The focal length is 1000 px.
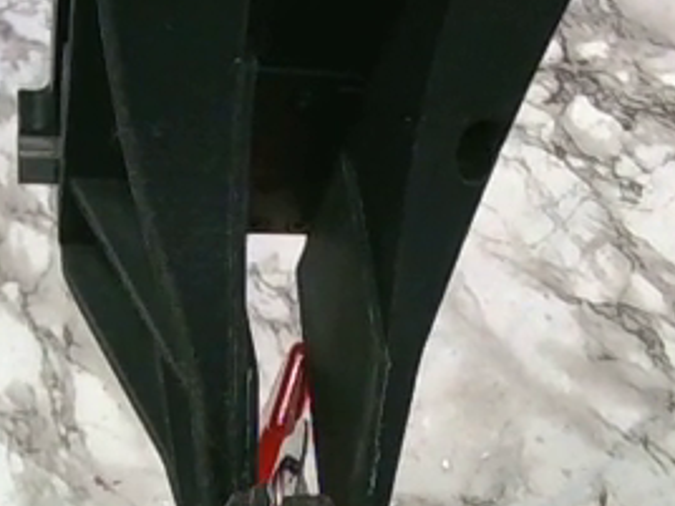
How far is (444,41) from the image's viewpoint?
5.88 inches

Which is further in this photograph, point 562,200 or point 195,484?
point 562,200

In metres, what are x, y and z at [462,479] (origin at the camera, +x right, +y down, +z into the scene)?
(0.053, 0.097, 0.416)

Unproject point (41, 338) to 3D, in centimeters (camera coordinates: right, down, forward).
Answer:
(-15.6, 4.5, 51.9)

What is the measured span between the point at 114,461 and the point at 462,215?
13.66 inches

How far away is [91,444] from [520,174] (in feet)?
0.807

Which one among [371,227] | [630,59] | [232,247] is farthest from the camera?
[630,59]

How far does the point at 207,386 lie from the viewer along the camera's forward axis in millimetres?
154

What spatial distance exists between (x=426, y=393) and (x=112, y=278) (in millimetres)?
269

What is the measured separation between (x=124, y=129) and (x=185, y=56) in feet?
0.045

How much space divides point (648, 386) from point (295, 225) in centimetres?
25.5

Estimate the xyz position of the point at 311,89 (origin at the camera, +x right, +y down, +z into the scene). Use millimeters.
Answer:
(-5, -28, 178)

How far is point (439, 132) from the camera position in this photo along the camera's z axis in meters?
0.156

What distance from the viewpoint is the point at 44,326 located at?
52.3 centimetres

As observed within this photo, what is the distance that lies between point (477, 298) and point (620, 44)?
0.156m

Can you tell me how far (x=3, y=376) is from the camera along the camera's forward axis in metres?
0.513

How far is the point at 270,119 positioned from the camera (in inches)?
7.17

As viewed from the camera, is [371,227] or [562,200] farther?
[562,200]

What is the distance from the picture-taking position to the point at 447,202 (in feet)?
0.529

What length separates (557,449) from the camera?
411 millimetres

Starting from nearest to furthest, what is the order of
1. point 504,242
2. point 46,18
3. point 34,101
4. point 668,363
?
1. point 34,101
2. point 668,363
3. point 504,242
4. point 46,18

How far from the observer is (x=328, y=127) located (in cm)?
18.7

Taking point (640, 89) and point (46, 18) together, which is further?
point (46, 18)
